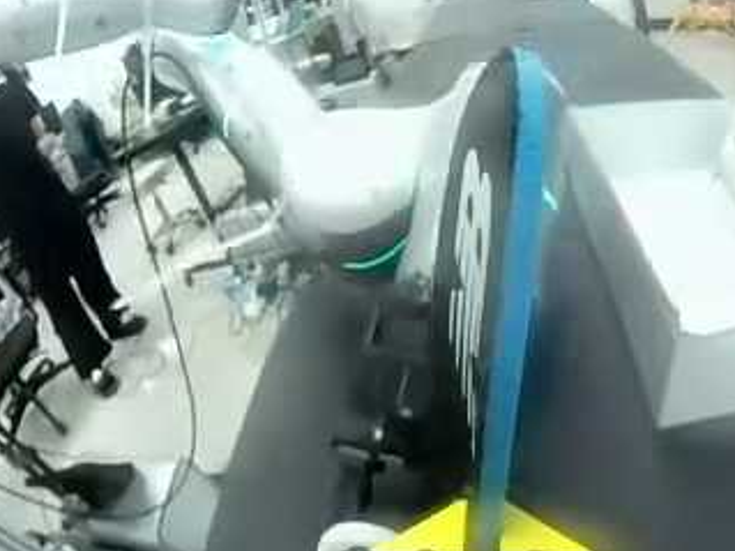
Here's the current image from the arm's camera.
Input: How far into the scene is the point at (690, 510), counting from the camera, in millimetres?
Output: 240
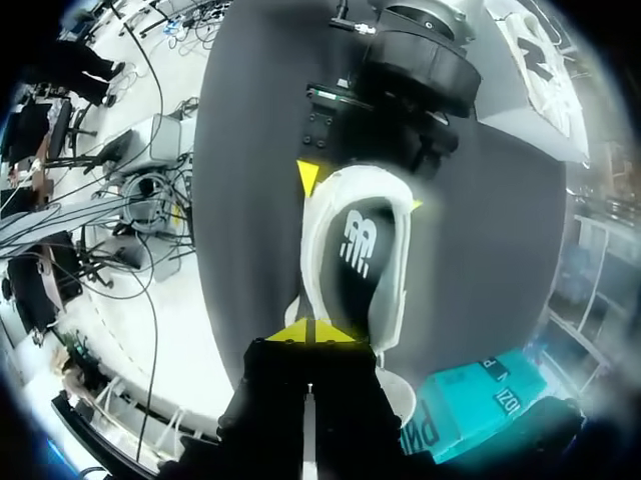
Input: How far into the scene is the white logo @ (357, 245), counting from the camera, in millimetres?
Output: 188
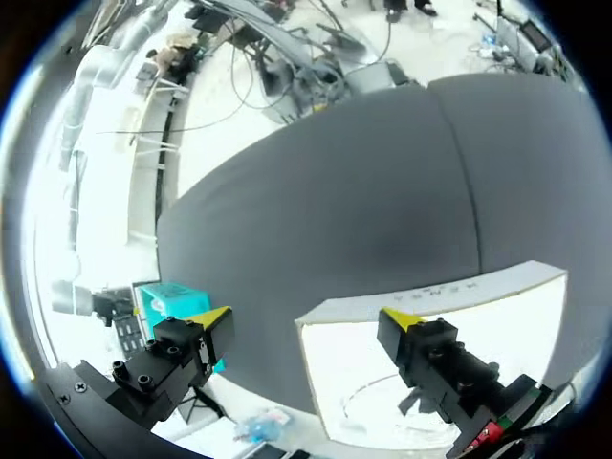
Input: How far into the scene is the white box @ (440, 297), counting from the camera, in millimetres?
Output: 198
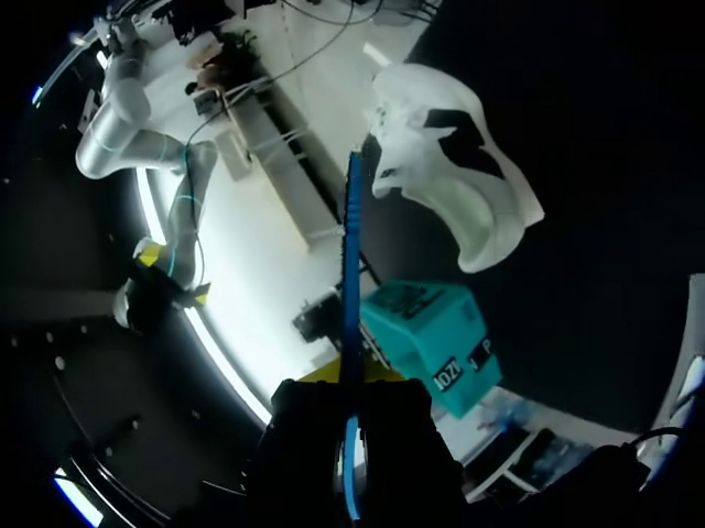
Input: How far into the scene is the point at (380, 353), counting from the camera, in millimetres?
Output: 2775
